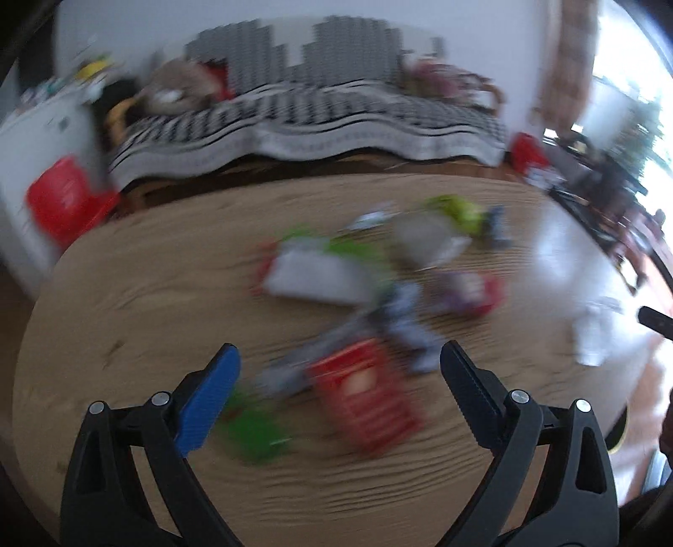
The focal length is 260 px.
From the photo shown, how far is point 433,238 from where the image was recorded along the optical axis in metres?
0.247

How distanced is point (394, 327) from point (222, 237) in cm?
24.9

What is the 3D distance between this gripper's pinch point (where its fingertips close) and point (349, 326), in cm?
9.0

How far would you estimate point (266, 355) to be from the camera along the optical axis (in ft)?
0.708

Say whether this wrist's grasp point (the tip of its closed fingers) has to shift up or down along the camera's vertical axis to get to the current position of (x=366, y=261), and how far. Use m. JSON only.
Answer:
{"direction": "up", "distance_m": 0.044}

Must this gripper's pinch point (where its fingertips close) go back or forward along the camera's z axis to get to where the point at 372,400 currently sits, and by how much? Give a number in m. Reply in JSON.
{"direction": "forward", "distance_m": 0.036}

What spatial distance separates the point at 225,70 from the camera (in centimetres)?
88.7

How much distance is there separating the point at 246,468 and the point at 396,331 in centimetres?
16.6

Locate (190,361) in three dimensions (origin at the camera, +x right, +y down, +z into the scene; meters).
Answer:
(-0.138, 0.084, 0.204)

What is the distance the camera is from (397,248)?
283 mm

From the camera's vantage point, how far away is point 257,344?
0.223 meters

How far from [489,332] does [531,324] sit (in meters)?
0.068

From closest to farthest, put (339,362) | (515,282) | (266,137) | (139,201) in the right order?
(339,362)
(515,282)
(266,137)
(139,201)

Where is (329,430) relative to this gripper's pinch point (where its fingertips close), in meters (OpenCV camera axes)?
(-0.006, 0.088, 0.044)

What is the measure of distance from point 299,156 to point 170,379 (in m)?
0.790

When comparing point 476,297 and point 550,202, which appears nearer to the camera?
point 476,297

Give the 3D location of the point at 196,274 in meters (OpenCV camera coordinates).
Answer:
(-0.168, 0.003, 0.275)

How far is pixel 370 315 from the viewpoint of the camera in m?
0.225

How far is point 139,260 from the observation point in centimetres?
28.8

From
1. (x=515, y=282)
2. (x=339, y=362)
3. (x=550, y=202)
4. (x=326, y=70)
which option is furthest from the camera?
(x=326, y=70)

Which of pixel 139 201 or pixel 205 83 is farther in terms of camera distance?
pixel 139 201

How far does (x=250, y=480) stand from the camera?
5.53 inches

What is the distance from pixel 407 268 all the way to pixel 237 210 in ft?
0.847

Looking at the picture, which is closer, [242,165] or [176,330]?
[176,330]

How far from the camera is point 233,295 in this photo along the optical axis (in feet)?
0.846

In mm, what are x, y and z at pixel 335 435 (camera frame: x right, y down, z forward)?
(-2, 126, 171)

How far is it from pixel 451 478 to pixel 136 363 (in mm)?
310
